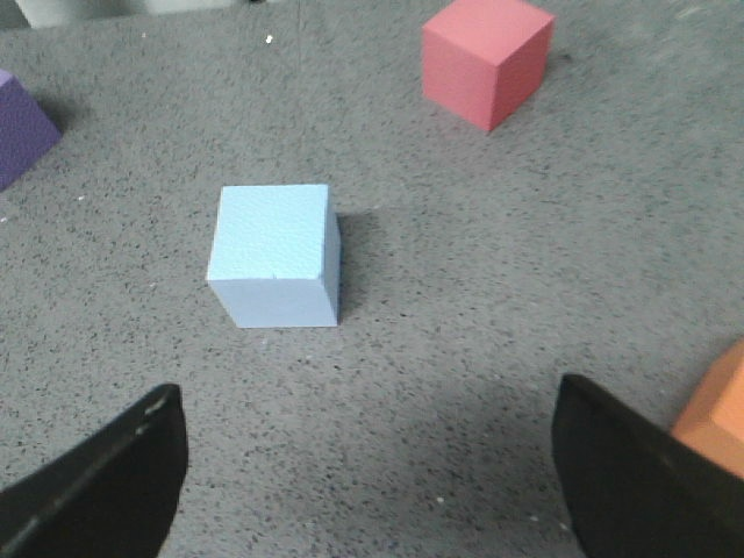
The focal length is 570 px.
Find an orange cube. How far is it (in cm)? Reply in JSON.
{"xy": [709, 427], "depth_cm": 23.9}
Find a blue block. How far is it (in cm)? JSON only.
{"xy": [274, 262], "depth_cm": 29.2}
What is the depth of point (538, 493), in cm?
28.5
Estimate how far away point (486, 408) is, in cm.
30.7
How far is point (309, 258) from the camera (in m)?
0.291
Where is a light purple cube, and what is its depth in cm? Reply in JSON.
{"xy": [29, 134], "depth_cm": 40.8}
